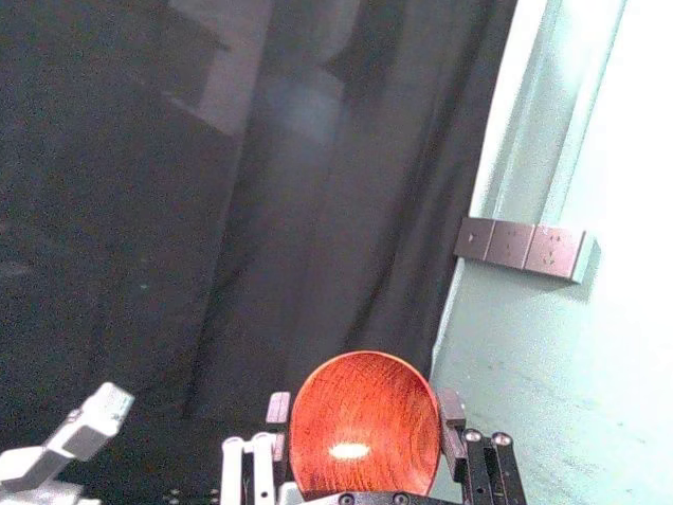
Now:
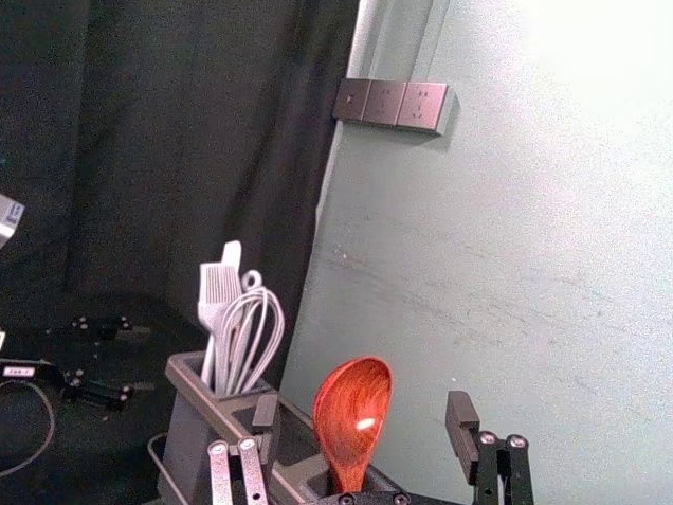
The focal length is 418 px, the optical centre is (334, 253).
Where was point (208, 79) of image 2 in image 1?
[332, 224]
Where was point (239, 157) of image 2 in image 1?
[356, 294]
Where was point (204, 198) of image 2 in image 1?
[319, 332]
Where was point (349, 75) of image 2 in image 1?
[472, 214]
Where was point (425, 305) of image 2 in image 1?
[564, 489]
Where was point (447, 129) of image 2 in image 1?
[585, 278]
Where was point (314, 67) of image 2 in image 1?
[435, 207]
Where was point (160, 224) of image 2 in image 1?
[275, 357]
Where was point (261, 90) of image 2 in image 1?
[382, 231]
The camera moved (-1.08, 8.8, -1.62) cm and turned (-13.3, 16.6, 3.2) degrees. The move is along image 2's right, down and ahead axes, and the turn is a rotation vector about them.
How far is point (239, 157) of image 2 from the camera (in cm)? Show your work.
Match in image 1: (356, 294)
Lens distortion: small
Without the rotation = (356, 294) rotated by (13.3, -16.6, -3.2) degrees = (232, 198)
Shift in y = 198 - 157 = 41 px
Pixels from centre = 198 - 253 = -55 px
Depth = (focal length · move down - pixels from centre · move ahead) / shift = (418 · 8.8 - (-55) · (-1.62)) / 41 = (3678.4 - 89.1) / 41 = 3589.3 / 41 = 87.5 cm
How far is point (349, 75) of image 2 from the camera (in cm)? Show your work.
Match in image 1: (472, 214)
Lens distortion: small
Without the rotation = (472, 214) rotated by (13.3, -16.6, -3.2) degrees = (344, 112)
Shift in y = 112 - 75 = 37 px
Pixels from centre = 112 - 253 = -141 px
Depth = (focal length · move down - pixels from centre · move ahead) / shift = (418 · 8.8 - (-141) · (-1.62)) / 37 = (3678.4 - 228.42) / 37 = 3449.98 / 37 = 93.2 cm
